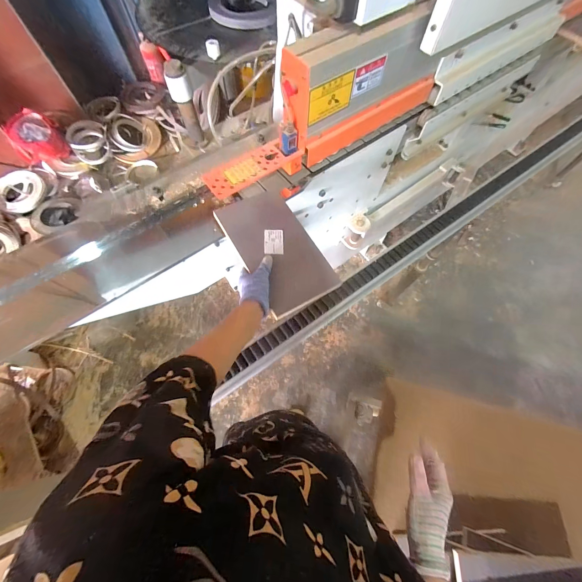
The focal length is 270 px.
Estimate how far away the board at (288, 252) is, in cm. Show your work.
Edge pixels: (245, 198), (309, 303)
Real size ≈ 25.9 cm
Apparent size = √((309 - 245)² + (303 - 198)²) = 123 px
Depth = focal length × real size / apparent size = 270 × 25.9 / 123 = 56.9 cm
